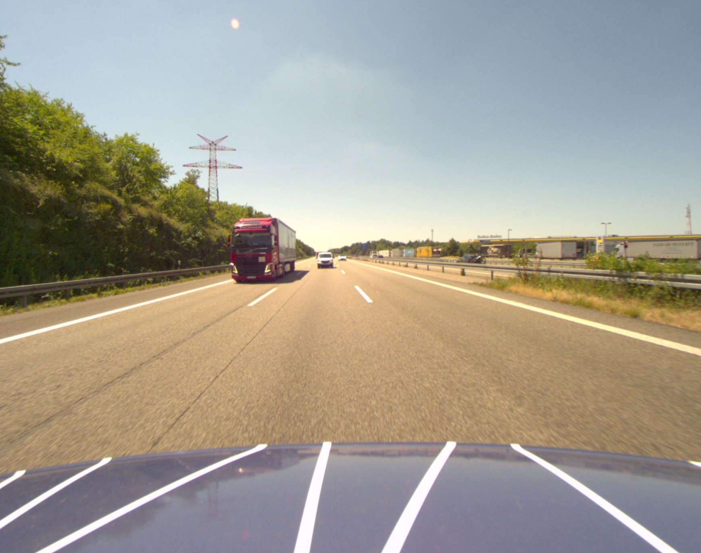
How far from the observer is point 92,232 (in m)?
19.3

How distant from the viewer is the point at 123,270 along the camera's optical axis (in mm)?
20027

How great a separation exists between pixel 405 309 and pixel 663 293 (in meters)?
6.03

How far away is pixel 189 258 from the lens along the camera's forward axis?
32.3 metres

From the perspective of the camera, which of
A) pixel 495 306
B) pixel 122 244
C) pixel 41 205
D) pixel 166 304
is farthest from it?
pixel 122 244

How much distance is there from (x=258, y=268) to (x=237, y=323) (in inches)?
481

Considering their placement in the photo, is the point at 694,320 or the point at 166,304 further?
the point at 166,304

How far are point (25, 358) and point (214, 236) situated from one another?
36437 mm

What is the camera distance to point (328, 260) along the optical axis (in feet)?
133

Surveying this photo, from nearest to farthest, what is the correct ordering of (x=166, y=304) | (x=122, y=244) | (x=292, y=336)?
(x=292, y=336)
(x=166, y=304)
(x=122, y=244)

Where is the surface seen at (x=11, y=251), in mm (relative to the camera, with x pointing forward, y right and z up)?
(13569, -13434, 978)

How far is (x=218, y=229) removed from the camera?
154 feet

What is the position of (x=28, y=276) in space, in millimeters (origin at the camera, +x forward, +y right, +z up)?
(14208, -13297, 12)

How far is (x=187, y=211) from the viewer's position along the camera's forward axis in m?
36.0

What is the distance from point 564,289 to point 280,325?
9.15 metres

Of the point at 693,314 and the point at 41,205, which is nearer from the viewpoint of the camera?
the point at 693,314

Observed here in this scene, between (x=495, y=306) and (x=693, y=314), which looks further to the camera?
(x=495, y=306)

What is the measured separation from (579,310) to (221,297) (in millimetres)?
12202

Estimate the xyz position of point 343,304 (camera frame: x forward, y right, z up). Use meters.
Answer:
(11.85, -0.31, -0.89)

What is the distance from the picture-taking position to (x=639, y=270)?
1018 cm

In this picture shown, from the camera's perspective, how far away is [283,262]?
25.2 metres

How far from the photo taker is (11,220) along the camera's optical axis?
14.1m

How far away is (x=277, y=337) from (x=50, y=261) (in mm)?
14798
